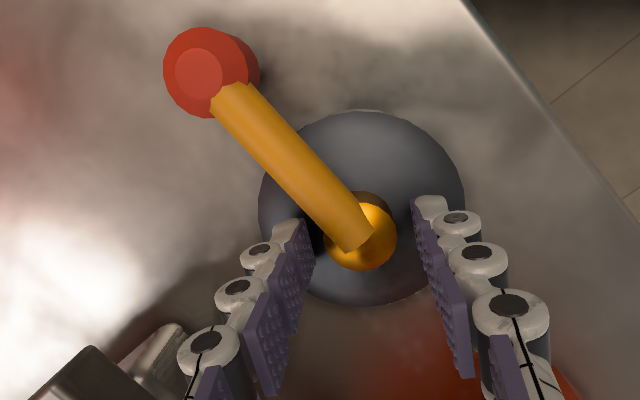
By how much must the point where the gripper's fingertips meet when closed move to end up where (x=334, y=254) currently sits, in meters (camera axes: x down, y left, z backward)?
(0.001, 0.009, -0.004)

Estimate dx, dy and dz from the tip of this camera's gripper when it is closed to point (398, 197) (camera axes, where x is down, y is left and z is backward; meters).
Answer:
(-0.021, -0.017, -0.016)

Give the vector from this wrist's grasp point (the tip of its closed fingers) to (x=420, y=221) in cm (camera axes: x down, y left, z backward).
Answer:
(-1.3, -1.9, 1.1)

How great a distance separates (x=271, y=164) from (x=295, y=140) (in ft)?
0.039

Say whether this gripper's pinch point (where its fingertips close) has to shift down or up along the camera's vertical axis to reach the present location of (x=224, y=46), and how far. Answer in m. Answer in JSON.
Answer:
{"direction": "up", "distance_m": 0.070}

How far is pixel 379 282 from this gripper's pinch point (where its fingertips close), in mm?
34

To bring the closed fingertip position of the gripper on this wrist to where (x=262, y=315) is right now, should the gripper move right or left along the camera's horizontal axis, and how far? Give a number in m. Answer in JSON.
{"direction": "left", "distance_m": 0.030}

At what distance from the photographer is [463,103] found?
0.550 ft

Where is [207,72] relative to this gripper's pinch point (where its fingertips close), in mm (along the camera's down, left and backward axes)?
(-62, 51, 18)

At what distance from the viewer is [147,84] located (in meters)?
0.176

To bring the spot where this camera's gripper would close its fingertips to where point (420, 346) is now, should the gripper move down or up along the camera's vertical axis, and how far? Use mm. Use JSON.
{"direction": "down", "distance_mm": 55}

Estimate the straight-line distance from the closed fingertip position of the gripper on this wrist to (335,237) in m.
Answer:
0.012

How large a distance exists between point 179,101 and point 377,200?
80mm

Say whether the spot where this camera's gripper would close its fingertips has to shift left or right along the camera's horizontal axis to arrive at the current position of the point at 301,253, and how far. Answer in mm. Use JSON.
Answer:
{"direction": "left", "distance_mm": 22}

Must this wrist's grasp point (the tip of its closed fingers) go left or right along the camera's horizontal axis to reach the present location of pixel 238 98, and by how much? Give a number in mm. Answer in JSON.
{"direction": "left", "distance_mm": 42}

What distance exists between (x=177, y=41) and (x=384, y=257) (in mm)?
105

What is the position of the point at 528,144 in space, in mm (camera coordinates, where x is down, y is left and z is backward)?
(-24, -89, -170)

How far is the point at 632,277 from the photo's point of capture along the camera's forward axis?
18.4 cm

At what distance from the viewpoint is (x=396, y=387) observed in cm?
21.3

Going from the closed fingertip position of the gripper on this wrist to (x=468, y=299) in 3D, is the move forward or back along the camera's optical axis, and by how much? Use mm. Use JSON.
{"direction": "back", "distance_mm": 47}
